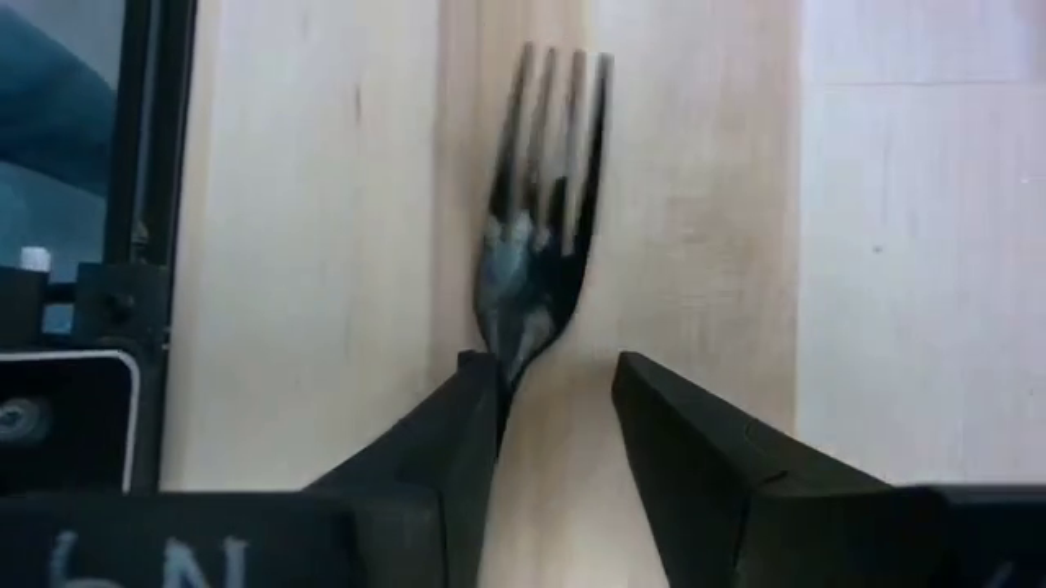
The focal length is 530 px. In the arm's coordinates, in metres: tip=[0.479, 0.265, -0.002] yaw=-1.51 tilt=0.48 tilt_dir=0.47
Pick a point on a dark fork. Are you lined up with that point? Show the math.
Dark fork: at (531, 270)
Spot straight below the gripper: (571, 380)
Offset right in the image ≈ -0.006 m
Offset up in the image ≈ 0.020 m
Image right, in the arm's axes = (cos(yaw), sin(yaw)) = (cos(-1.51), sin(-1.51)) = (0.061, -0.998)
Image up, in the arm's axes = (-sin(yaw), cos(yaw)) = (0.998, 0.061)
Move = offset right × image right + offset up × image up = -0.006 × (0.061, -0.998) + 0.020 × (0.998, 0.061) = (0.020, 0.007) m
New position = tip + move = (0.479, 0.265) + (0.020, 0.007) = (0.499, 0.272) m
Length of the move = √(0.020² + 0.007²) = 0.021 m
Lined up (within 0.02 m)? 0.021 ≥ 0.02, so no
